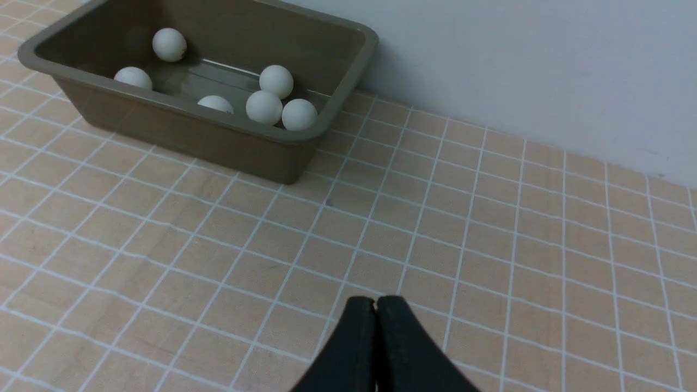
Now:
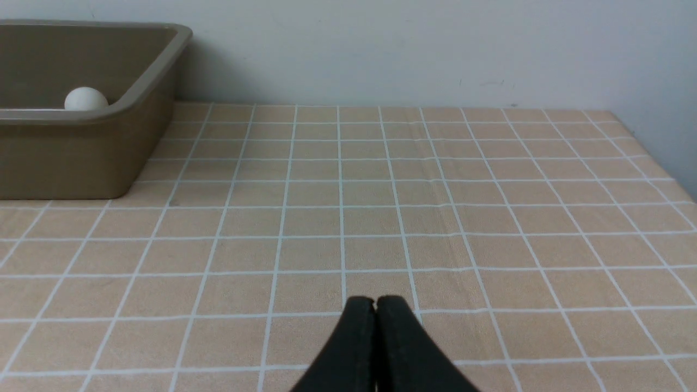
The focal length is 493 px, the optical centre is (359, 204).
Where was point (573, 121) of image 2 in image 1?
out of view
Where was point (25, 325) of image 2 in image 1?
[214, 286]
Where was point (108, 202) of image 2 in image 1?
[280, 186]
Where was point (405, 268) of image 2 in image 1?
[502, 330]
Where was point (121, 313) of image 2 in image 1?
[279, 298]
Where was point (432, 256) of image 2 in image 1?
[528, 326]
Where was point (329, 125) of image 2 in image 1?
[473, 150]
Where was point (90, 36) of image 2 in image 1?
[293, 20]
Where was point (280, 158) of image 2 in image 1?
[422, 177]
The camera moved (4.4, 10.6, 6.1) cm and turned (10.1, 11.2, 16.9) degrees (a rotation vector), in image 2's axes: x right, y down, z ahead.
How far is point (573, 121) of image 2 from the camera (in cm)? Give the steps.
In image 1: out of view, so can't triangulate
Estimated depth ≈ 56.5 cm
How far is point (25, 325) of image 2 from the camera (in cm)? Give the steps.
In image 1: (214, 286)
Lens distortion: small
Corrected for the turn = (214, 286) rotated by (-10.1, -11.2, -16.9) degrees = (140, 449)
Disparity in y = 449 − 325 = 124 px
Pixels from centre = 449 − 204 = 245 px
Depth = (focal length × move down − pixels from centre × move ahead) / disparity = (493 × 10.6 − 245 × 6.1) / 124 = (5225.8 − 1494.5) / 124 = 3731.3 / 124 = 30.1 cm
